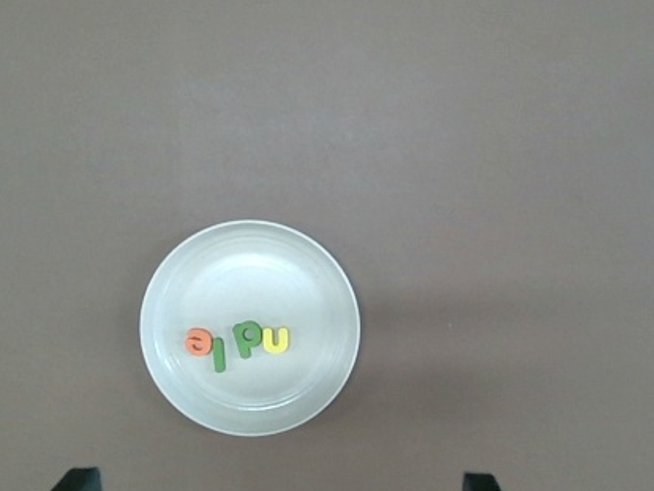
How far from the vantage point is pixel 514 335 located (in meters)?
0.577

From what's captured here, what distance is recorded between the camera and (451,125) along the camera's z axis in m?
0.565

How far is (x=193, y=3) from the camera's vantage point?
0.556 meters

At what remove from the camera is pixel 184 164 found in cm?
56.5

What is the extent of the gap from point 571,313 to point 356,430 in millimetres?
233

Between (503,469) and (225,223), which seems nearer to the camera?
(225,223)

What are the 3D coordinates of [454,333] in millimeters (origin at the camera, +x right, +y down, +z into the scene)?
(120, 84, 577)

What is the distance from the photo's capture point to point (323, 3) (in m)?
0.557

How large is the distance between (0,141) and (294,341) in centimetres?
32.8

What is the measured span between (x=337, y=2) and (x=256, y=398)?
372 mm

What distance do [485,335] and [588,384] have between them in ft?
0.366

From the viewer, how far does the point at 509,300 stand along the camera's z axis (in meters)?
0.575

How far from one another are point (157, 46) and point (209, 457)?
0.387 meters

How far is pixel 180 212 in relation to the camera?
568 mm

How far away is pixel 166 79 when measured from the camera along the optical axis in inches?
22.05

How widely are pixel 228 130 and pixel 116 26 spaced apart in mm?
137

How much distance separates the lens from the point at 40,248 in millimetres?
569

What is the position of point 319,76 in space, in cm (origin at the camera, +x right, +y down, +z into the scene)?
(-0.6, -15.4, 56.1)

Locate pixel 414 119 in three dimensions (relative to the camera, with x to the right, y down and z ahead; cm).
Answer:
(8.1, -11.6, 56.4)
